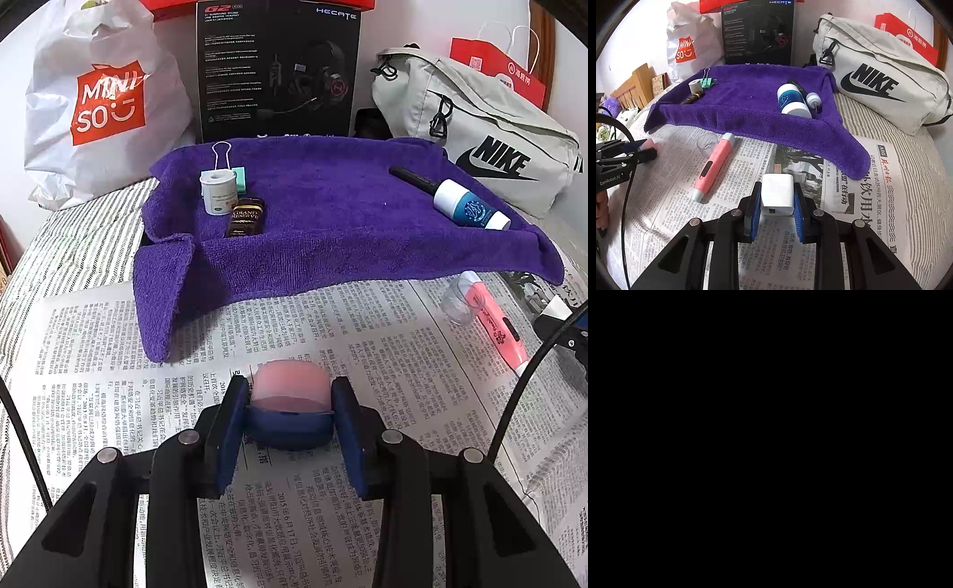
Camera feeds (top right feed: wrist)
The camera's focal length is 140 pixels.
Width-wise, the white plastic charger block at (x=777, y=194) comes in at 1.0 inches.
